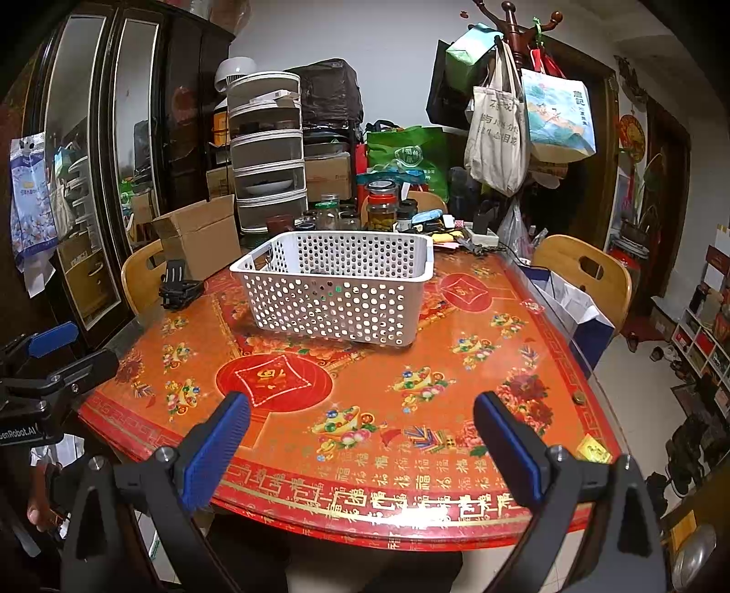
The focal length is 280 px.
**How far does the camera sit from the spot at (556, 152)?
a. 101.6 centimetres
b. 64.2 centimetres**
b

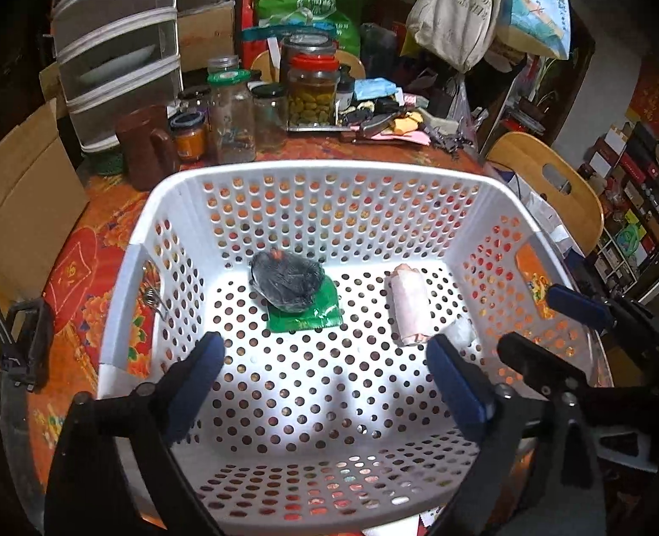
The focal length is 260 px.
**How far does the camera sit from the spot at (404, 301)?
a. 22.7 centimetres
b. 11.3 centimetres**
a

